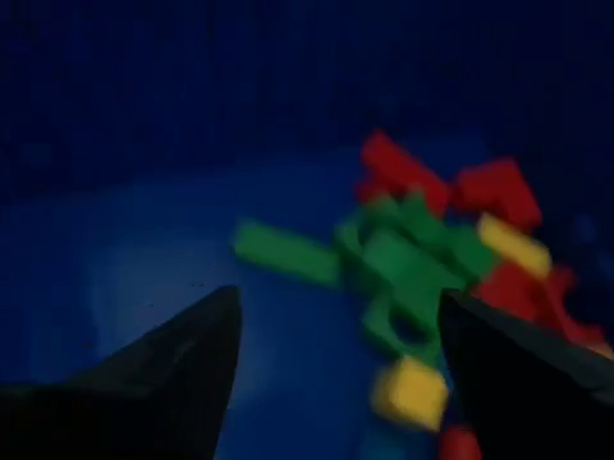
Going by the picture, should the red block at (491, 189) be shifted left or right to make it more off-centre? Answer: right
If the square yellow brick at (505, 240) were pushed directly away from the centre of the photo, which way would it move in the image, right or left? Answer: right
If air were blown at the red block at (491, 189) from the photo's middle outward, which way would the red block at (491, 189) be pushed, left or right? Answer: right
